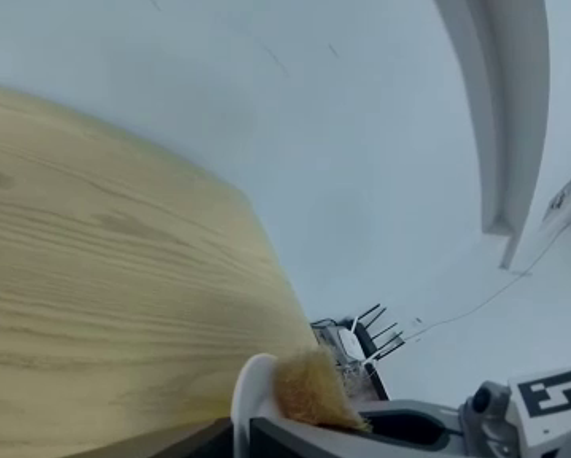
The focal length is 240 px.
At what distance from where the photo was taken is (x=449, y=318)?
1.531 metres

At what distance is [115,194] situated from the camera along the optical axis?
0.207m

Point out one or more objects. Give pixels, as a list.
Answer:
- plate (253,390)

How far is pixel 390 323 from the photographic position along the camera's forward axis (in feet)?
4.607

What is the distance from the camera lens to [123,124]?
1.134ft

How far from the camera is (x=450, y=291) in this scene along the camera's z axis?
1.525 meters

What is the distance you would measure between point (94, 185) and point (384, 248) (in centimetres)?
93.0

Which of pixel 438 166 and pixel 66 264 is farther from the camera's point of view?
pixel 438 166

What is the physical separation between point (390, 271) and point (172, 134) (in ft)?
3.309

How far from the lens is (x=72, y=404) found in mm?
63

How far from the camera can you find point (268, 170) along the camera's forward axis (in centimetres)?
53.1

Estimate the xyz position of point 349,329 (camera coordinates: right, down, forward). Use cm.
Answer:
(34.9, 50.9, 119.0)

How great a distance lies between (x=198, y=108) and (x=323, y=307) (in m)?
0.950

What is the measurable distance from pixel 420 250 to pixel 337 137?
75.3cm

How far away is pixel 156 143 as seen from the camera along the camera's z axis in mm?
391

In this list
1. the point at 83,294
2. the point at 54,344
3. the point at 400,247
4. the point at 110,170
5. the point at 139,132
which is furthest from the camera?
the point at 400,247

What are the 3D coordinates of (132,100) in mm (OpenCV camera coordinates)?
(-228, -221, 334)

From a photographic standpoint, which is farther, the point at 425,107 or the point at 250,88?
the point at 425,107
